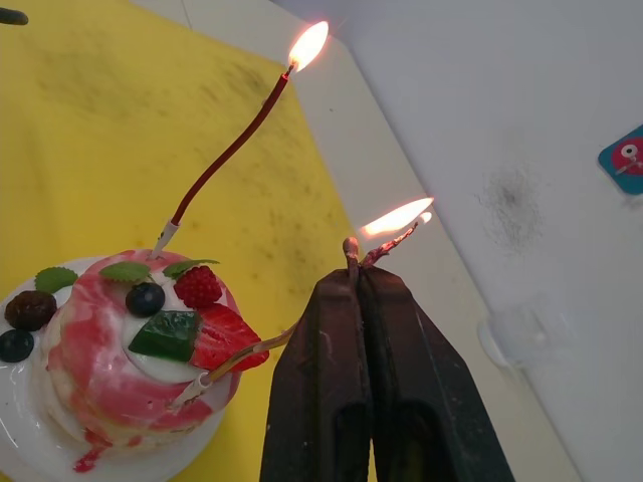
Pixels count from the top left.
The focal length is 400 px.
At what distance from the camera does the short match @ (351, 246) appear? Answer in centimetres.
Around 10.6 centimetres.
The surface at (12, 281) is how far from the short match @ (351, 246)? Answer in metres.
About 0.193 metres apart.
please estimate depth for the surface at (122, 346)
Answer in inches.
Roughly 5.9 inches from the viewpoint.
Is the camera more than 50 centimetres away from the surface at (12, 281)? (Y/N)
N
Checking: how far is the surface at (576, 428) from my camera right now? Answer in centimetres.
It's roughly 52.5 centimetres from the lens.
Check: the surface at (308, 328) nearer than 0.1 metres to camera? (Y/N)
Y
